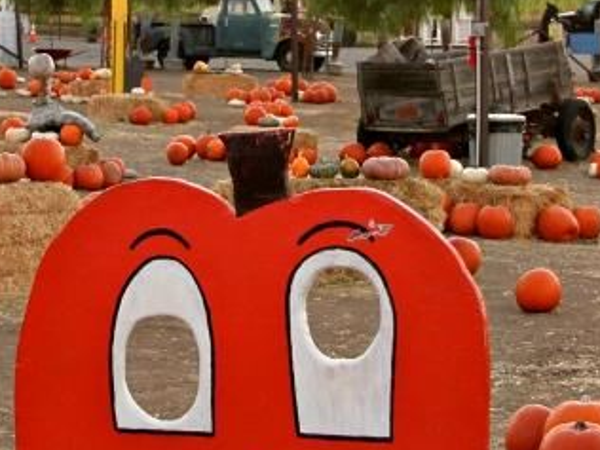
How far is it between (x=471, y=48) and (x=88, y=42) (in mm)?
38626

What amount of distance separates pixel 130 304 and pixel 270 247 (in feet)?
1.17

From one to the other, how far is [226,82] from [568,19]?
57.7ft

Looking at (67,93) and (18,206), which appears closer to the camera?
(18,206)

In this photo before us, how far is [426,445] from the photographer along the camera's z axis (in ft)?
13.0

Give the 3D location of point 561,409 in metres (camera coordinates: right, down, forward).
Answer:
(1.10, 0.78, 8.33)

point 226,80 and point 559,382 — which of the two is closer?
point 559,382

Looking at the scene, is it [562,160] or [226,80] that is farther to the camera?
[226,80]

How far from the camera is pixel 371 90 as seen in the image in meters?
24.1

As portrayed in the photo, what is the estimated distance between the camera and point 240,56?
166 ft

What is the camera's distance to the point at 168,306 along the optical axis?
420 cm

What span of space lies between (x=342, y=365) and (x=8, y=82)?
34.9 meters

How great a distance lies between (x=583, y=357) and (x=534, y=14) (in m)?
58.8

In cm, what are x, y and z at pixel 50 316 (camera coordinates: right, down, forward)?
(-55, 20, 430)

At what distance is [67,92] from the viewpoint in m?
34.4

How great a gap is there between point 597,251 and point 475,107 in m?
7.54

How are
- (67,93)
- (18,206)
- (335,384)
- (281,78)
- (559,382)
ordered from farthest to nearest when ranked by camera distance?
(281,78)
(67,93)
(18,206)
(559,382)
(335,384)

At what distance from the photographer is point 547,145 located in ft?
80.8

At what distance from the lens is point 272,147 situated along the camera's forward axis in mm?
4239

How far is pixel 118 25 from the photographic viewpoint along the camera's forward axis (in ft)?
106

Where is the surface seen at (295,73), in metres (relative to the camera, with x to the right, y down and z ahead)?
(-0.09, -2.83, 36.51)

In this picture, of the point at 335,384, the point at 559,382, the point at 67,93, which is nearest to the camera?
the point at 335,384

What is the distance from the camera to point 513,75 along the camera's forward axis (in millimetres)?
24728
